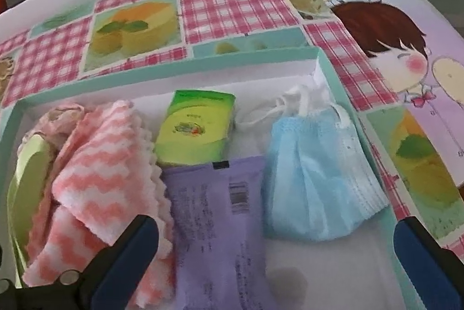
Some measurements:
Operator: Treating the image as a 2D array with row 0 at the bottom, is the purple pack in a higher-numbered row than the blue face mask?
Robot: No
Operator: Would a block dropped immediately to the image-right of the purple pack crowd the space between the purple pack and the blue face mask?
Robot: Yes
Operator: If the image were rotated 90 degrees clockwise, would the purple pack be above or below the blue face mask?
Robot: Above
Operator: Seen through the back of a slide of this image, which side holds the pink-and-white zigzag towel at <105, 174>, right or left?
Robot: Right
